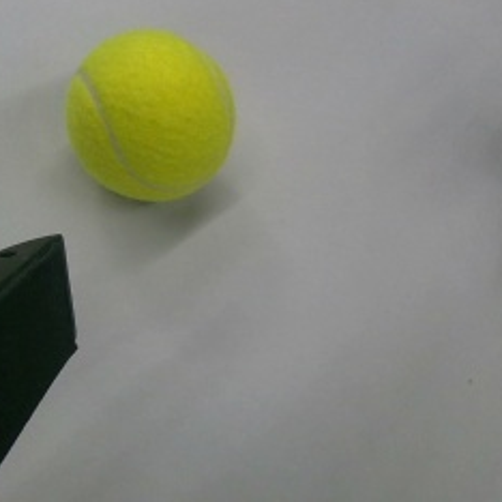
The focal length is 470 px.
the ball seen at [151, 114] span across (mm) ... 63
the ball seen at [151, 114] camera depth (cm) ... 16.1
